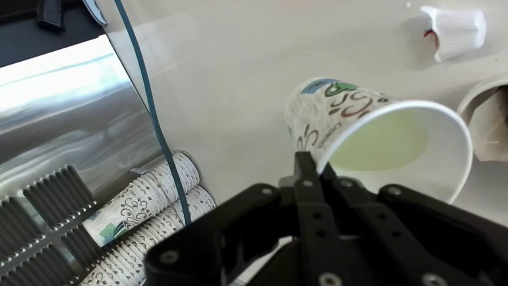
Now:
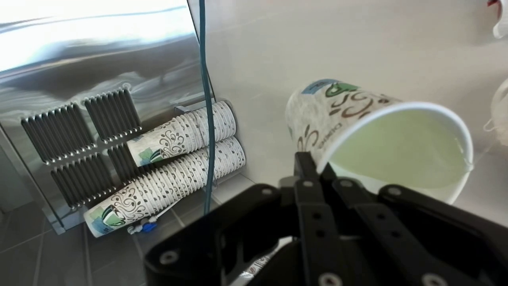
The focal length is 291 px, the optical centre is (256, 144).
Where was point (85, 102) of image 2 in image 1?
[23, 191]
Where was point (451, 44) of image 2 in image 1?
[397, 71]
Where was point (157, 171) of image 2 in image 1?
[123, 245]
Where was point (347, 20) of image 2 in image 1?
[294, 61]
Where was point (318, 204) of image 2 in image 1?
on the gripper
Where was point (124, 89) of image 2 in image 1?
[67, 166]
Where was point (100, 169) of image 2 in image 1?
[55, 261]
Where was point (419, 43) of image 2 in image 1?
[368, 74]
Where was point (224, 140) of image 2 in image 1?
[190, 191]
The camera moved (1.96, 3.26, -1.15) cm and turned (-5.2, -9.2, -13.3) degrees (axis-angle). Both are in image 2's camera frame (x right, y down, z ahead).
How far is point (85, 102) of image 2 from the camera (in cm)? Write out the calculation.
Same point in image 1: (23, 191)
Lens distortion: small
Corrected for the turn = (23, 191) rotated by (5.2, 9.2, 13.3) degrees = (91, 117)
Shift in y = 117 - 102 = 15 px
Pixels from centre = 117 - 144 = -27 px
Depth = (focal length × move down - pixels from centre × move ahead) / shift = (291 × 3.26 - (-27) × (-1.15)) / 15 = (948.66 - 31.05) / 15 = 917.61 / 15 = 61.2 cm
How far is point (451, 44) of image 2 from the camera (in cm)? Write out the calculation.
Same point in image 1: (397, 71)
Lens distortion: small
Corrected for the turn = (397, 71) rotated by (5.2, 9.2, 13.3) degrees = (483, 78)
Shift in y = 78 - 44 = 34 px
Pixels from centre = 78 - 144 = -66 px
Depth = (focal length × move down - pixels from centre × move ahead) / shift = (291 × 3.26 - (-66) × (-1.15)) / 34 = (948.66 - 75.9) / 34 = 872.76 / 34 = 25.7 cm
